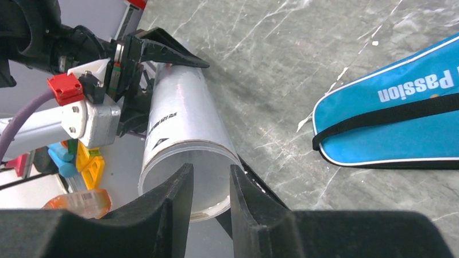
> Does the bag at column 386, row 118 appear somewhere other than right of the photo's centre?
no
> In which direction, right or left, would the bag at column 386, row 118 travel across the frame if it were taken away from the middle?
right
